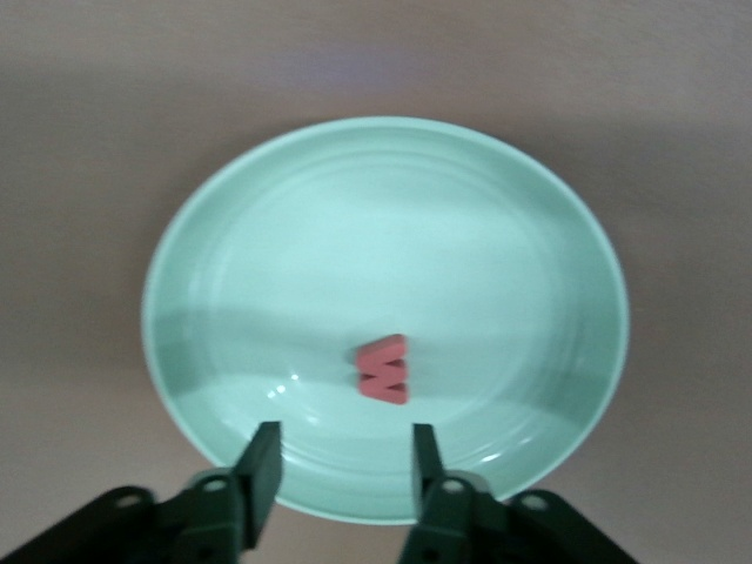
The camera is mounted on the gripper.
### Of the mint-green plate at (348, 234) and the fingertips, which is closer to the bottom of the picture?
the fingertips

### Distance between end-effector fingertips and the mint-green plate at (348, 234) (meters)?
0.083 metres

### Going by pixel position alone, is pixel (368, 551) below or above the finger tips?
below

